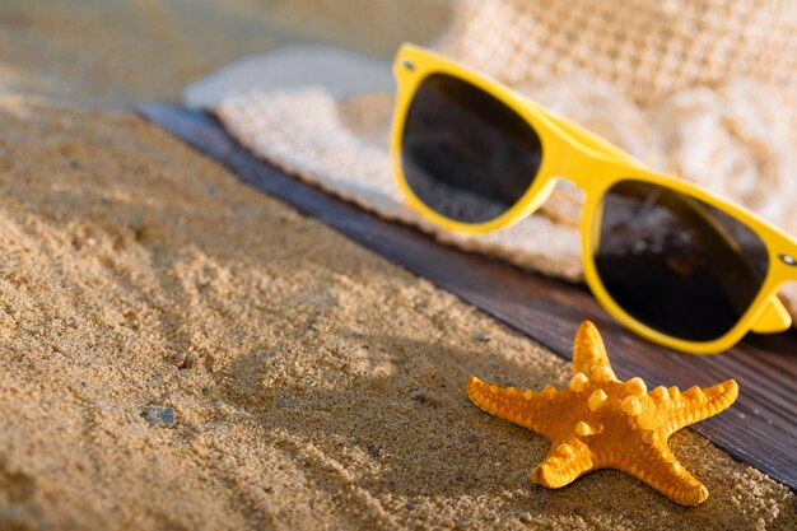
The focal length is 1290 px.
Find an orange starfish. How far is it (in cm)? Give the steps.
Position in the image: (606, 420)
Endpoints: (469, 395), (728, 405)
Size in the image = √((728 − 469)² + (405 − 395)²) = 259 px
Physical size ≈ 6.8 cm
Distance = focal length × physical size ÷ size in the image = 1290 × 6.8 ÷ 259 = 33.9 cm
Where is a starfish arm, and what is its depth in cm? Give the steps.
Position in the image: (661, 474)
Endpoints: (615, 456), (707, 497)
Size in the image = √((707 − 615)² + (497 − 456)²) = 101 px
Physical size ≈ 2.6 cm
Distance = focal length × physical size ÷ size in the image = 1290 × 2.6 ÷ 101 = 33.2 cm
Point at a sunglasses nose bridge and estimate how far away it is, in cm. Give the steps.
Position in the image: (585, 169)
Endpoints: (562, 162), (607, 177)
Size in the image = √((607 − 562)² + (177 − 162)²) = 47 px
Physical size ≈ 1.6 cm
Distance = focal length × physical size ÷ size in the image = 1290 × 1.6 ÷ 47 = 43.9 cm
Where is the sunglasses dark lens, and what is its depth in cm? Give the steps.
Position in the image: (677, 261)
Endpoints: (602, 213), (749, 307)
Size in the image = √((749 − 602)² + (307 − 213)²) = 174 px
Physical size ≈ 5.7 cm
Distance = focal length × physical size ÷ size in the image = 1290 × 5.7 ÷ 174 = 42.3 cm
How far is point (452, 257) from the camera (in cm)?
45.1
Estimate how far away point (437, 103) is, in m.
0.473
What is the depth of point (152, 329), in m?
0.370
